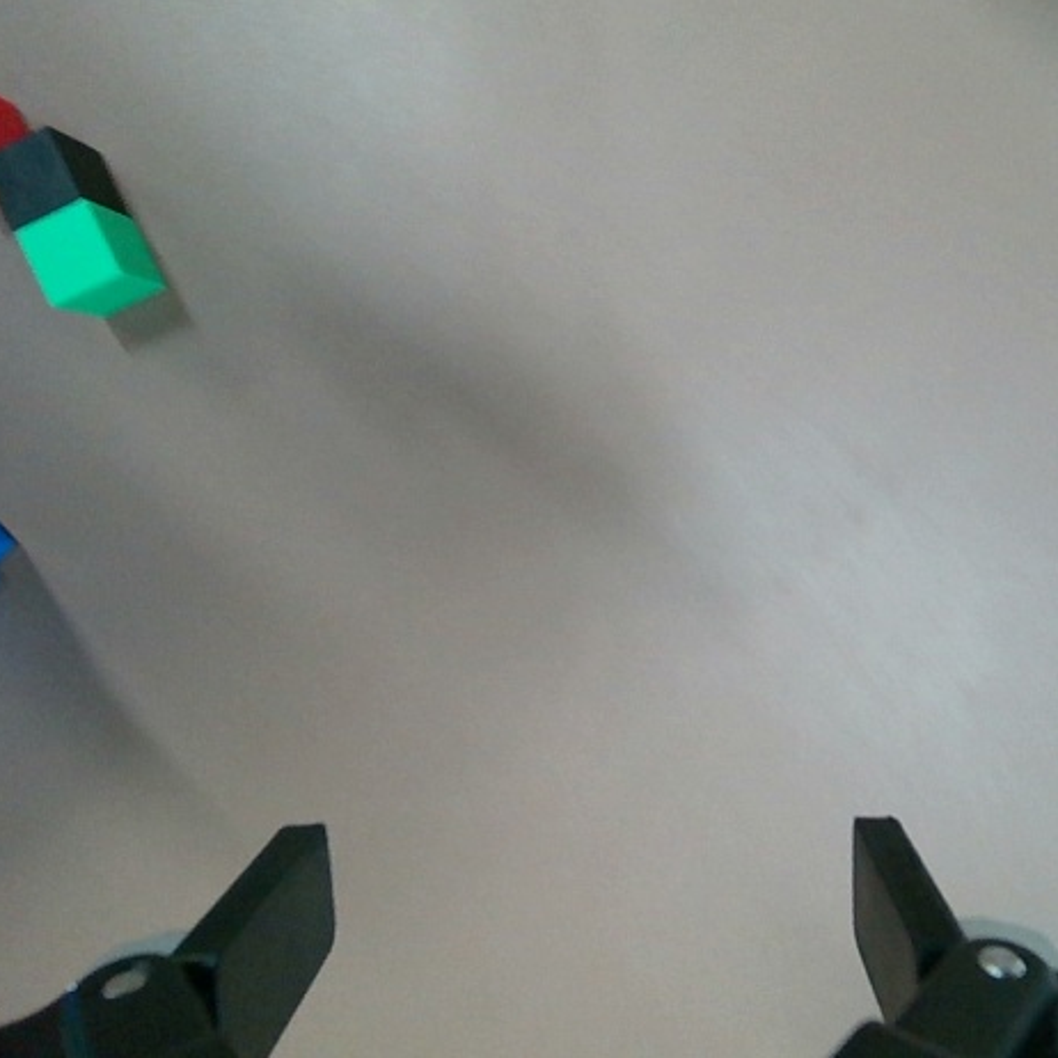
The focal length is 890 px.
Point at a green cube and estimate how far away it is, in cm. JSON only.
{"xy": [88, 255], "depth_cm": 36.8}
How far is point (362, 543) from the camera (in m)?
0.415
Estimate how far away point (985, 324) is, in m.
0.400
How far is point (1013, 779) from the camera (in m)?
0.416
